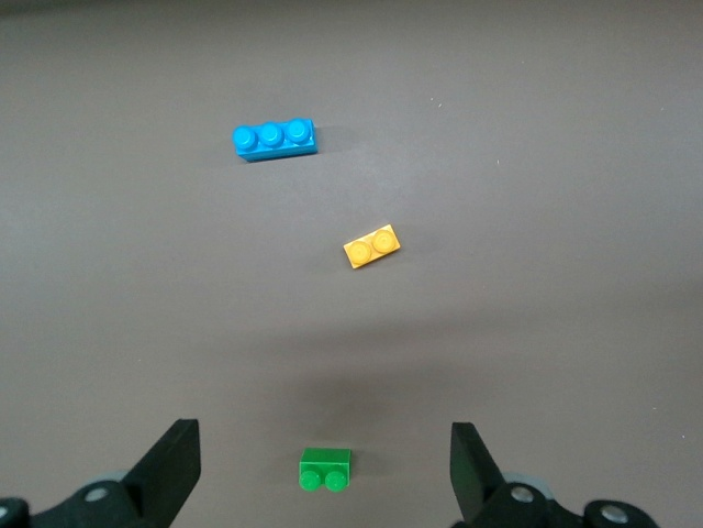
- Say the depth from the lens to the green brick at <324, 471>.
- Approximately 52.1 centimeters.
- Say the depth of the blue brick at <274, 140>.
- Approximately 49.4 centimeters.
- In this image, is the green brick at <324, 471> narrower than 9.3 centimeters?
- Yep.
